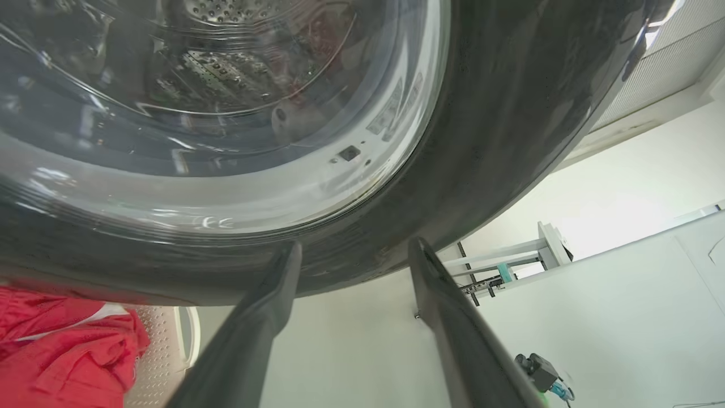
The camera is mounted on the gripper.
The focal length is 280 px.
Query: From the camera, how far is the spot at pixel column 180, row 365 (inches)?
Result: ~14.2 in
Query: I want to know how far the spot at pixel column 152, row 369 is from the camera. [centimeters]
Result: ~37.1 cm
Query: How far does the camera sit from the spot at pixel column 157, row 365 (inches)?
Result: ~14.6 in
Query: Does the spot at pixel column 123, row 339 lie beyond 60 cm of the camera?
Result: nope
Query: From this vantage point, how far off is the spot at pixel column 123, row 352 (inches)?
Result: ~11.4 in
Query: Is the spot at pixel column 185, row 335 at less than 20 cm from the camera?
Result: nope
